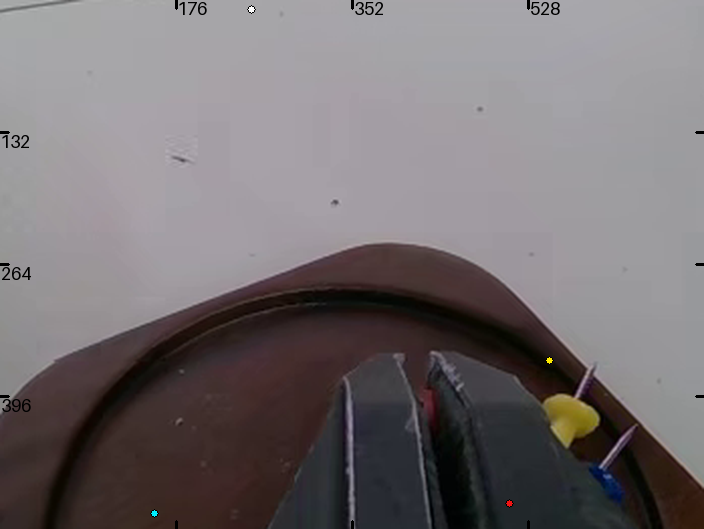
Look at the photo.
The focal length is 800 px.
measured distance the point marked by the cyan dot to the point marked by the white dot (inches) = 6.4
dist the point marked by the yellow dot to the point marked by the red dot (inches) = 2.8
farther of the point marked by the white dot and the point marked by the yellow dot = point marked by the white dot
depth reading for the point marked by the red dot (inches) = 2.6
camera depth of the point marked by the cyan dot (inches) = 4.3
